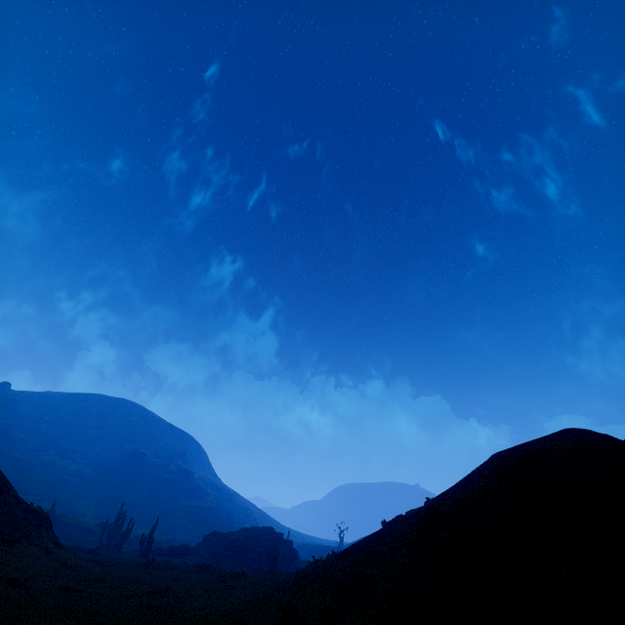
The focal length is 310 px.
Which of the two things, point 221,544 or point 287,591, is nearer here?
point 287,591

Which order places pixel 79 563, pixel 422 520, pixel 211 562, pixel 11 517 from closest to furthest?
pixel 422 520 → pixel 11 517 → pixel 79 563 → pixel 211 562

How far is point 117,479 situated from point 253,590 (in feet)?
276

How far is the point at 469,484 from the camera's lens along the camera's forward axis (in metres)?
4.08

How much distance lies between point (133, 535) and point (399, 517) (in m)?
66.0

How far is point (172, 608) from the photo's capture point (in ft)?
31.6

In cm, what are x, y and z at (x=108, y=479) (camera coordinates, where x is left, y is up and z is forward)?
(5164, -4223, 7925)

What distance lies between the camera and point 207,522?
7431 centimetres

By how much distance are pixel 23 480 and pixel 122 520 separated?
42.0 meters

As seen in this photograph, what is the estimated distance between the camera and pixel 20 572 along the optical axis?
431 inches

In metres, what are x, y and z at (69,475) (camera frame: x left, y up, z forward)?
(59.07, -39.58, 76.06)

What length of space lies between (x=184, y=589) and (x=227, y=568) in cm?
2517

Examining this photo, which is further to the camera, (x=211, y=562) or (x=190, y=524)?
(x=190, y=524)

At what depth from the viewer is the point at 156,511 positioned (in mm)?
73000

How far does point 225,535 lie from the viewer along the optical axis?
4788 centimetres

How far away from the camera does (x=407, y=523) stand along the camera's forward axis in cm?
989

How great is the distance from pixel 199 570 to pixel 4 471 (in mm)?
74161

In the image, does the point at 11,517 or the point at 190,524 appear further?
the point at 190,524

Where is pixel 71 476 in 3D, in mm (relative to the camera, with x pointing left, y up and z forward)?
(58592, -39814, 76062)

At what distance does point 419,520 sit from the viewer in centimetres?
439

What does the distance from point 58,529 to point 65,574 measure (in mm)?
52679

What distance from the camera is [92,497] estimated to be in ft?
236

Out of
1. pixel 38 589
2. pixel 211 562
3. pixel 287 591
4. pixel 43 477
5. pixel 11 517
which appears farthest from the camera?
pixel 43 477
